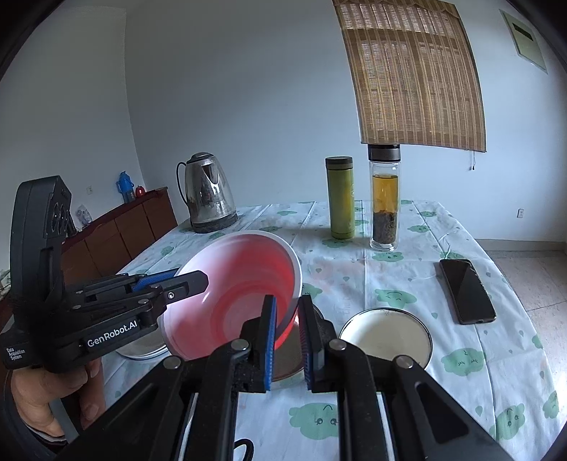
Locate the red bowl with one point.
(239, 295)
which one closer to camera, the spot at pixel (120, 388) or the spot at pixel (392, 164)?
The spot at pixel (120, 388).
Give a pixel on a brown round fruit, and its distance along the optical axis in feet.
I'd need a view that shows the brown round fruit, and this one doesn't.
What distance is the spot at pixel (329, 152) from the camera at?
~5.6 ft.
